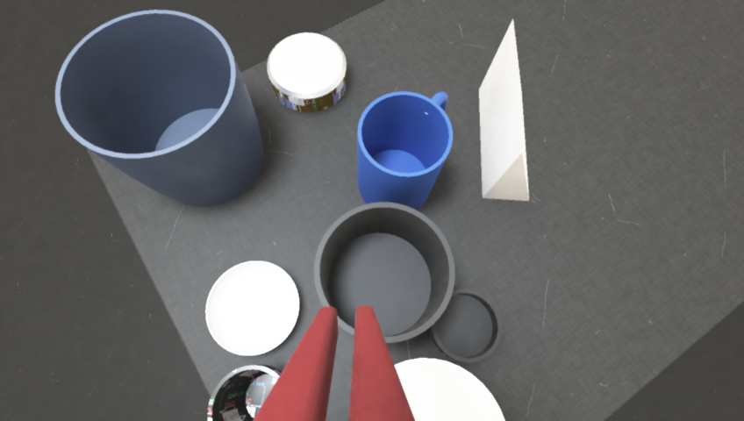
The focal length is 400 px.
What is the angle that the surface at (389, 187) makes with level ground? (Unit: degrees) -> 90
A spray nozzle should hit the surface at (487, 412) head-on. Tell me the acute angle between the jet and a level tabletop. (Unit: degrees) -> 35
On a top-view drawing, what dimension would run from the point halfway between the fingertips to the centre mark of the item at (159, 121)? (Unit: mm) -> 239
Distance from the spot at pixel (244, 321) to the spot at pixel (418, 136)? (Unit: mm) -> 241
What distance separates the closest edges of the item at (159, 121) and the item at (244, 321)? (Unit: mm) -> 69
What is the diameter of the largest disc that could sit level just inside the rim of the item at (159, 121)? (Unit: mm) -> 125
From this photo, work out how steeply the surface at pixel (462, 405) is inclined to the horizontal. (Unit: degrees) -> 36
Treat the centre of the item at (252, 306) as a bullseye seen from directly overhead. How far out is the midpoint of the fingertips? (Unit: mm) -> 95
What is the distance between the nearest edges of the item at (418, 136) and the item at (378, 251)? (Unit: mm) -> 15
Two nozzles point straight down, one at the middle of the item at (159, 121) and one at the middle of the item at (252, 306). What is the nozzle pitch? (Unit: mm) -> 171
